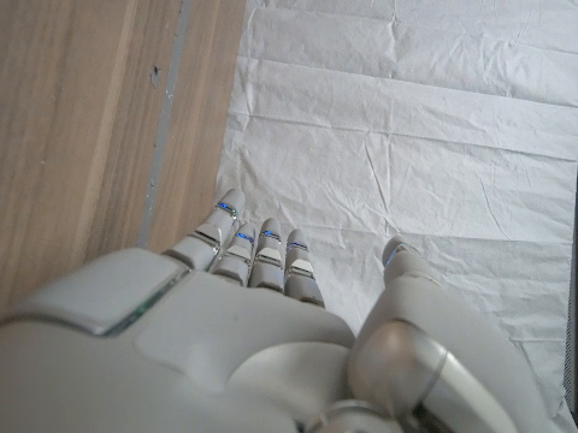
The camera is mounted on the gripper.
Does the spot at pixel (24, 208) or the spot at pixel (425, 168) sit farther from the camera?

The spot at pixel (425, 168) is the more distant one.

What depth would a depth sensor at the camera report for the spot at pixel (330, 200)?

It's about 52.3 centimetres away.

What distance is there between the spot at pixel (330, 200) and the spot at pixel (116, 34)?

It comes to 40.0 centimetres.

Calculate the distance from the spot at pixel (483, 146) to the spot at pixel (425, 168).

Roughly 15.4 centimetres.

What's the depth of the spot at pixel (483, 146) in this frame?

56.9 centimetres from the camera.

Find which of the spot at pixel (116, 34) and the spot at pixel (188, 214) lies farther from the camera.

The spot at pixel (188, 214), by depth.

How far apart are the spot at pixel (24, 208) and the spot at pixel (188, 214) in real space, point to point?

Straight line: 25.1 centimetres.

Give me the range from the camera to the spot at pixel (363, 142).

About 55.3 centimetres.

